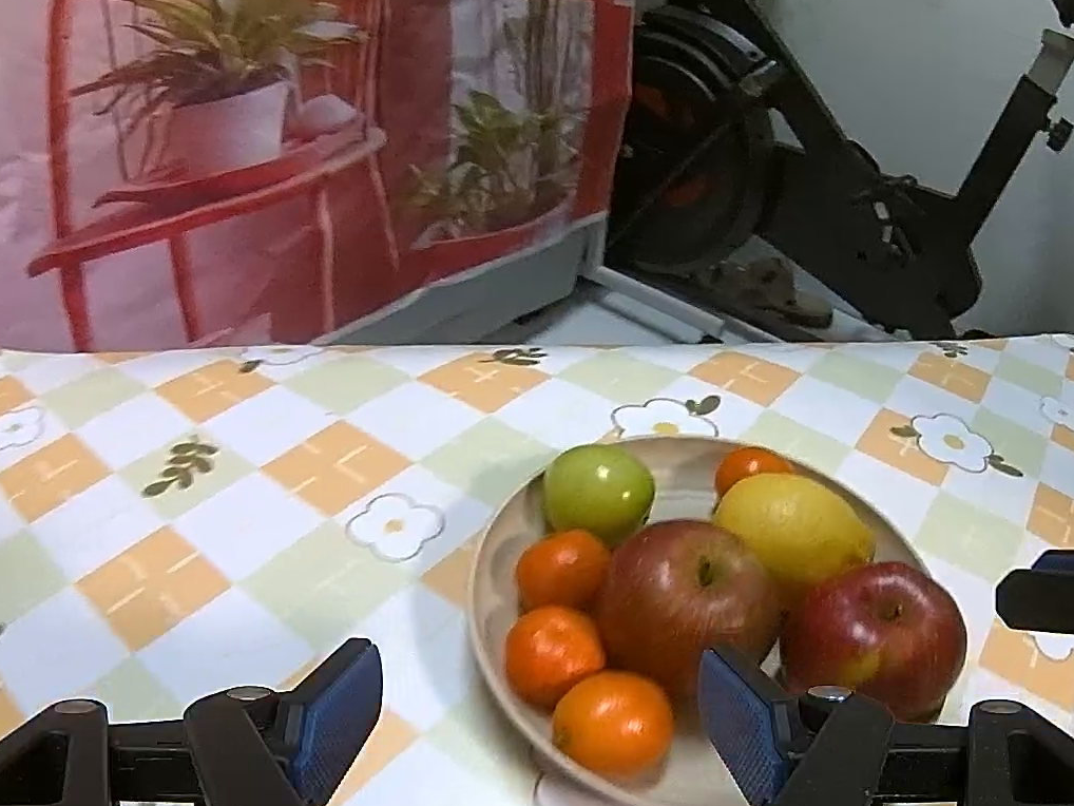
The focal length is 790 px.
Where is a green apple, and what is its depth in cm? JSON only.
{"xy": [597, 486], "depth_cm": 32.2}
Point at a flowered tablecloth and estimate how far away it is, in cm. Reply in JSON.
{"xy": [131, 560], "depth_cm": 32.7}
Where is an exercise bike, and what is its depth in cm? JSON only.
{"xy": [860, 164], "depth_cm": 95.6}
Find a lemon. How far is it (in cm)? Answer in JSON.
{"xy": [796, 523], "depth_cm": 29.3}
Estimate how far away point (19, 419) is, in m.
0.400
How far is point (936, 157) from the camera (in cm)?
125.1
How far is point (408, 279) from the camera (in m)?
1.071
